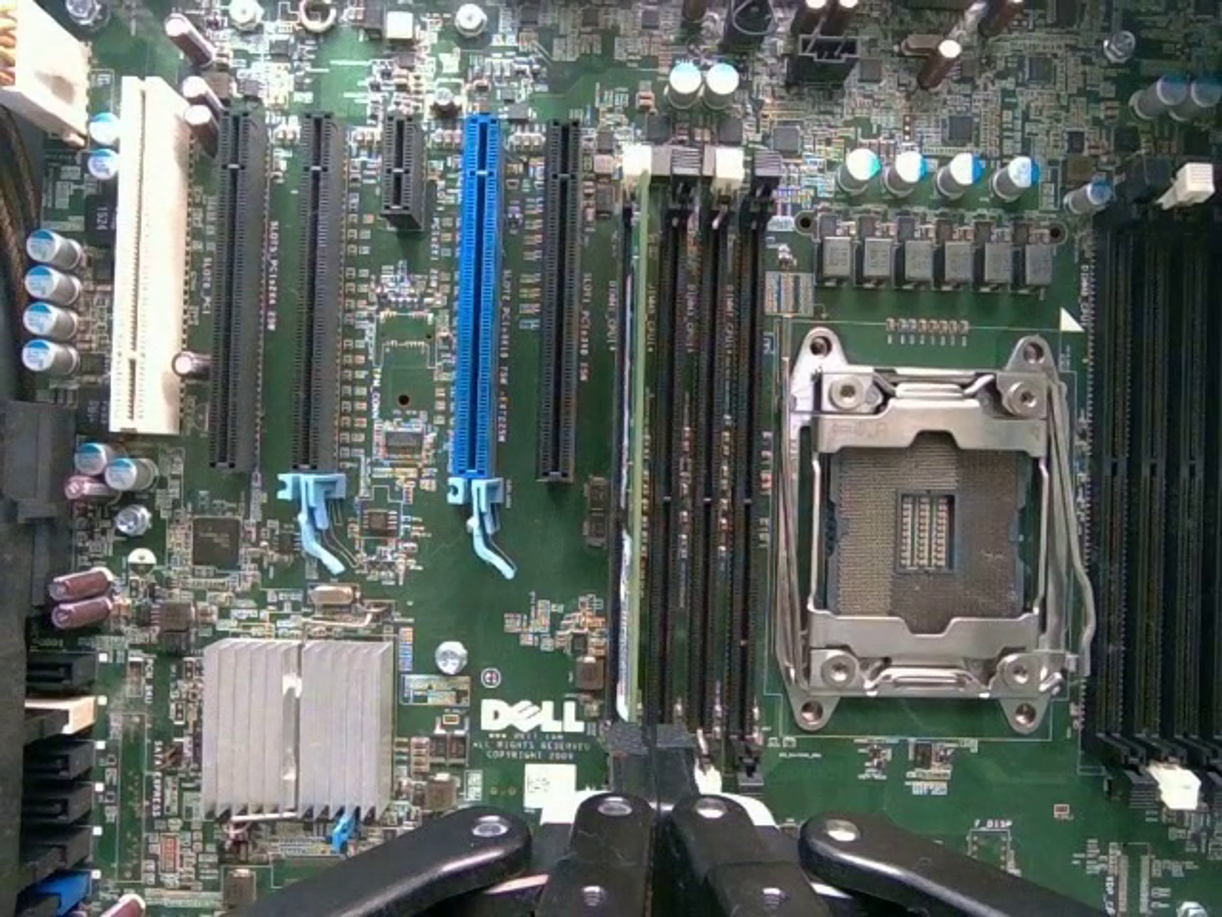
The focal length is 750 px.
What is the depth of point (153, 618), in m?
0.191
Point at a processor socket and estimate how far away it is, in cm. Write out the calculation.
Location: (927, 520)
Endpoints: (925, 695), (928, 370)
Size in the image = sqrt((928 - 925)^2 + (695 - 370)^2) = 325 px
True size ≈ 8.2 cm
Distance from the camera = focal length * true size / size in the image = 750 * 8.2 / 325 = 18.9 cm
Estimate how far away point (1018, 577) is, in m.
0.192
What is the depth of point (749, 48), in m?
0.195
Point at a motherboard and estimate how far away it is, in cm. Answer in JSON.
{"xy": [531, 381], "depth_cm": 19.4}
